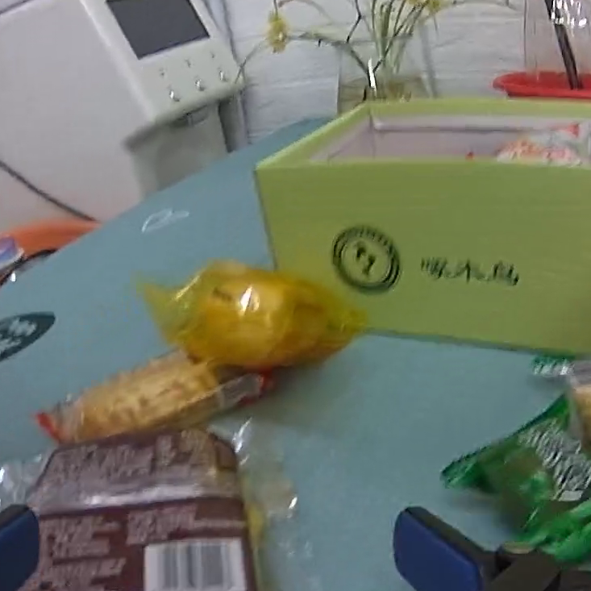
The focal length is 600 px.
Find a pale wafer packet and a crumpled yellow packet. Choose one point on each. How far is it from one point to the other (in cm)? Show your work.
Pale wafer packet: pixel (150, 396), depth ≈ 26.1 cm
Crumpled yellow packet: pixel (255, 310), depth ≈ 23.1 cm
Gap in the image plane ≈ 5.6 cm
Depth gap = 26.1 − 23.1 = 3.0 cm
Straight-line distance = √(gap in the image plane² + depth gap²) = √(5.6² + 3.0²) = 6.4 cm
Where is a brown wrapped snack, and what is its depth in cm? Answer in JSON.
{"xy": [143, 518], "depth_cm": 19.0}
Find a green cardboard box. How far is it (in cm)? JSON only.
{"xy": [530, 234], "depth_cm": 22.6}
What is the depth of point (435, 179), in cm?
23.7
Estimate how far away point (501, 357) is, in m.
0.260
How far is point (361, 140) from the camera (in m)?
0.376
